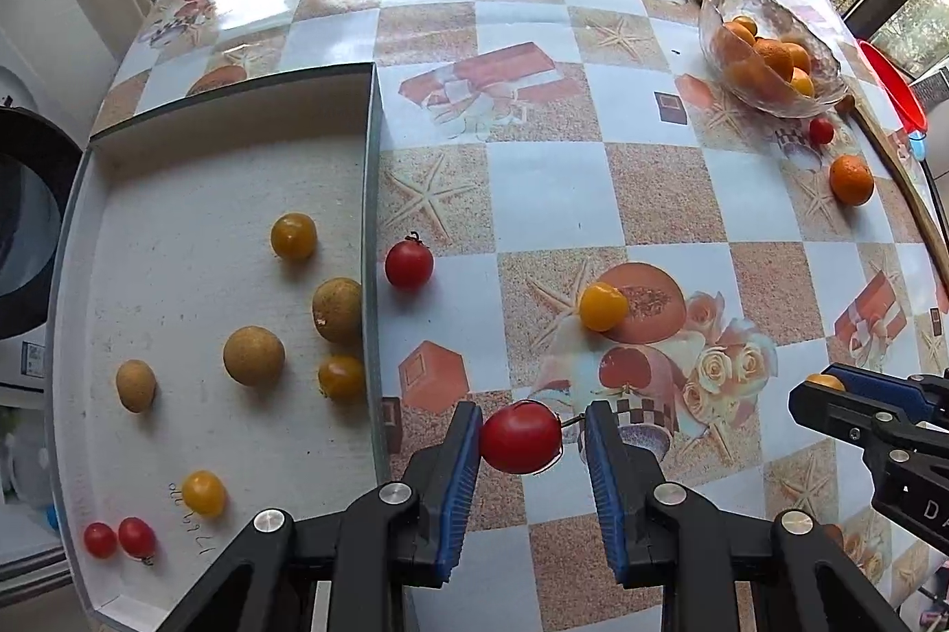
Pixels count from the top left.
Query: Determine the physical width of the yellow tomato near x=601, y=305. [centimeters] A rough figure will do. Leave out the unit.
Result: 2
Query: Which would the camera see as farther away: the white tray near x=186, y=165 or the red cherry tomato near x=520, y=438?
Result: white tray
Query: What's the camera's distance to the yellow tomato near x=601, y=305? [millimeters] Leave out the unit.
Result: 185
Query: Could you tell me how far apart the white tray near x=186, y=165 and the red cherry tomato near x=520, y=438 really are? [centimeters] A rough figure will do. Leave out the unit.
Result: 24
